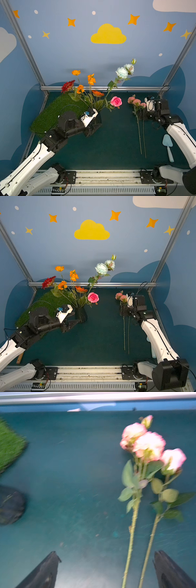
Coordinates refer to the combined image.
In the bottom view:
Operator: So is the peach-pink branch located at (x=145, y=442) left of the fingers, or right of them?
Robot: right
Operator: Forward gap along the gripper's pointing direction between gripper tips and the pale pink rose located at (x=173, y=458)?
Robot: 23 centimeters
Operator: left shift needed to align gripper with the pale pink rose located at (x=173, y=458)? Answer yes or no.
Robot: no
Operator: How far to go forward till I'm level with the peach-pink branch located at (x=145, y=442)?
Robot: 25 centimeters
